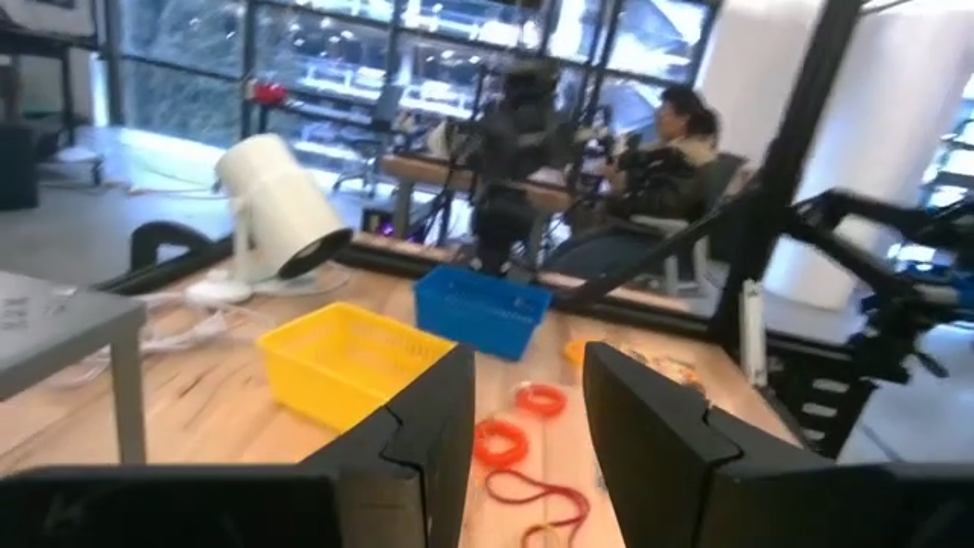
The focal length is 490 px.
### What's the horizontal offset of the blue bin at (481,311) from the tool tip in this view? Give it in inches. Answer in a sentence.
The lateral shift required before the jaws line up with the blue bin at (481,311) is 0.8 inches to the left.

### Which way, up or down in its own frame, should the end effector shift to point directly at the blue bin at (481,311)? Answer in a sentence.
In gripper coordinates, the vertical direction toward the blue bin at (481,311) is down.

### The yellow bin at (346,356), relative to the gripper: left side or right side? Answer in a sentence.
The yellow bin at (346,356) lies to the gripper's left.

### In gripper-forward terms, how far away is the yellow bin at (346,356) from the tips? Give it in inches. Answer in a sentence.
The axial distance from the jaws to the yellow bin at (346,356) is 13.0 inches.

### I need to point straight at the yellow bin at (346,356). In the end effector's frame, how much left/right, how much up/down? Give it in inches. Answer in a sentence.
The alignment correction needed for the yellow bin at (346,356) in gripper coordinates is 6.0 inches to the left and 7.1 inches down.

